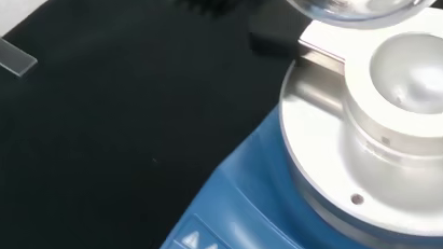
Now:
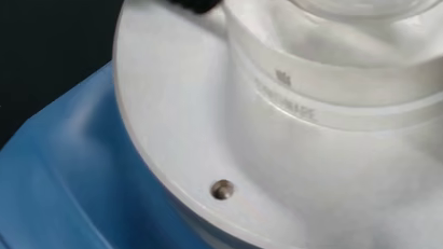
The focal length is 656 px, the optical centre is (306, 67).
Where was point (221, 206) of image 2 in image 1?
[358, 207]
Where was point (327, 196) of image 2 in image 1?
[410, 201]
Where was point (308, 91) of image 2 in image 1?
[399, 147]
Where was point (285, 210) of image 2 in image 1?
[390, 209]
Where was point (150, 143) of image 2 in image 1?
[313, 176]
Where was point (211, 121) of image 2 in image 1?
[343, 164]
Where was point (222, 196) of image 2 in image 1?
[357, 203]
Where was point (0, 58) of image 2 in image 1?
[148, 127]
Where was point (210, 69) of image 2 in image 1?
[337, 136]
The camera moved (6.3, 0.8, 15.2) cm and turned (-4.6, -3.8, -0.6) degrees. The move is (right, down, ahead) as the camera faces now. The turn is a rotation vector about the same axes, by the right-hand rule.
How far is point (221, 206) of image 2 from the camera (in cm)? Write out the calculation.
Same point in image 1: (358, 207)
Lens distortion: small
Without the rotation = (358, 207) rotated by (4.6, 3.8, 0.6) degrees = (400, 154)
Shift in x = 400 − 221 = 179 px
Pixels from centre = 400 − 306 = 94 px
Depth = (focal length × move right − pixels from centre × move ahead) / shift = (656 × 6.3 − 94 × 15.2) / 179 = (4132.8 − 1428.8) / 179 = 2704 / 179 = 15.1 cm
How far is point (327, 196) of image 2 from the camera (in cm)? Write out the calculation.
Same point in image 1: (410, 201)
Lens distortion: small
Without the rotation = (410, 201) rotated by (4.6, 3.8, 0.6) degrees = (452, 150)
Shift in x = 452 − 327 = 125 px
Pixels from centre = 452 − 306 = 146 px
Depth = (focal length × move right − pixels from centre × move ahead) / shift = (656 × 6.3 − 146 × 15.2) / 125 = (4132.8 − 2219.2) / 125 = 1913.6 / 125 = 15.3 cm
